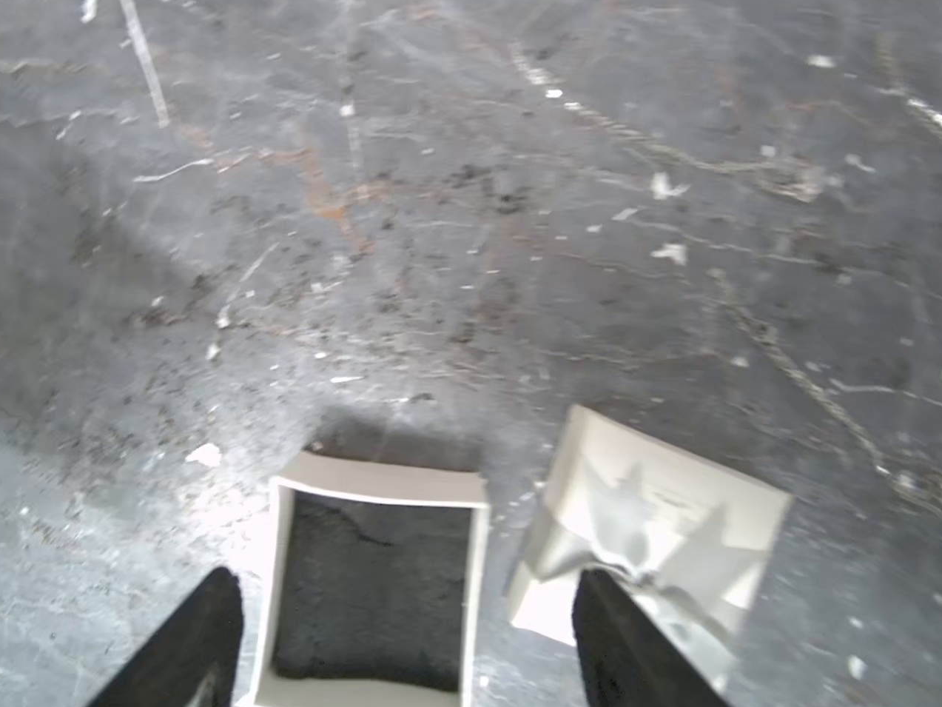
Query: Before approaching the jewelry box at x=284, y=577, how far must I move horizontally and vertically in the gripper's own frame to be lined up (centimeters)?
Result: left 5.7 cm and down 8.7 cm
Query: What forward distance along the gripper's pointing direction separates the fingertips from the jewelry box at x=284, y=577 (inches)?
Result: 2.7 in
